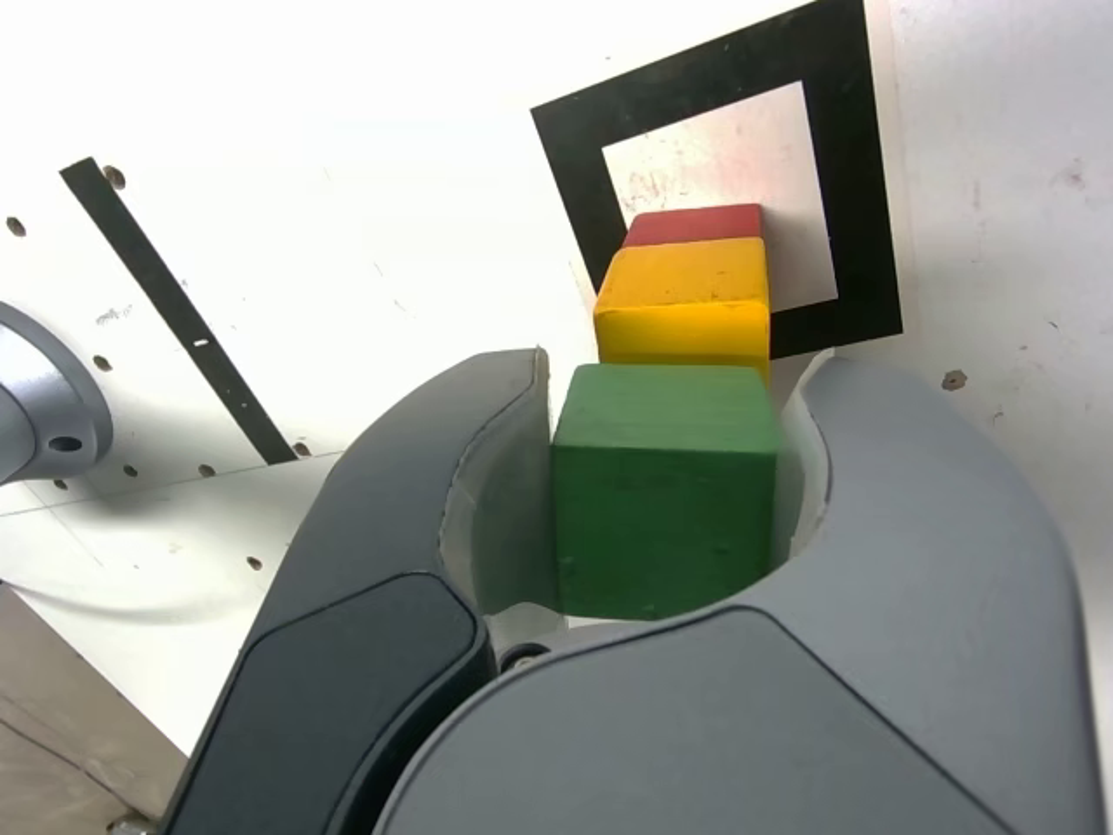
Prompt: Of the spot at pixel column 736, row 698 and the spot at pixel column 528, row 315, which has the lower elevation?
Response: The spot at pixel column 528, row 315.

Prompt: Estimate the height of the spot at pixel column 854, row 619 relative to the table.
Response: Approx. 0.181 m.

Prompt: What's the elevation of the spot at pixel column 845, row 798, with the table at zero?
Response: Approx. 0.197 m.

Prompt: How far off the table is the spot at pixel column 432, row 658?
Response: Approx. 0.188 m.

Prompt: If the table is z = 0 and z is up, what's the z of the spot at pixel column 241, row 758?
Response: Approx. 0.200 m.

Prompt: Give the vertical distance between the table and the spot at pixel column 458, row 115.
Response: Approx. 0.000 m.

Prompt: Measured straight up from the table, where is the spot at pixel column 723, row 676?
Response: Approx. 0.188 m.

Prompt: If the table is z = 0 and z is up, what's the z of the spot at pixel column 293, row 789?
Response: Approx. 0.202 m.

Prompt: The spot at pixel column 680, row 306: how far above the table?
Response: Approx. 0.084 m.

